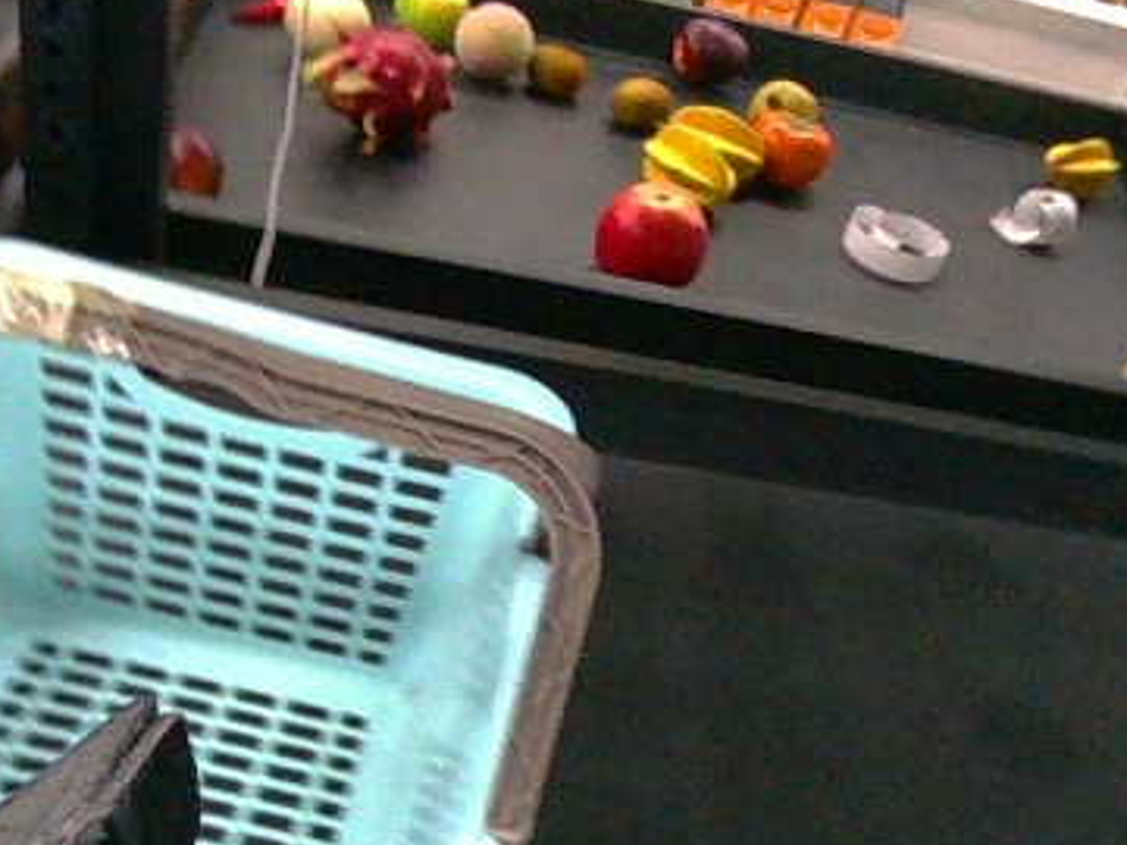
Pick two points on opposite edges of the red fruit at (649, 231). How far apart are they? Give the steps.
Real size ≈ 8.9 cm
Edges: (600, 222), (705, 242)
Size in pixels = sqrt((705 - 600)^2 + (242 - 222)^2) = 107 px
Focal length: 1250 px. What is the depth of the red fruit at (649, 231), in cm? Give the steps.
Depth = focal length * real size / size in pixels = 1250 * 8.9 / 107 = 104.0 cm
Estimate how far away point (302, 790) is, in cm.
58.4
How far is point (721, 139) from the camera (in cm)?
124.4
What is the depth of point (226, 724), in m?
0.602
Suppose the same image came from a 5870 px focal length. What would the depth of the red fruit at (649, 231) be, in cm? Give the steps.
Depth = focal length * real size / size in pixels = 5870 * 8.9 / 107 = 488.3 cm
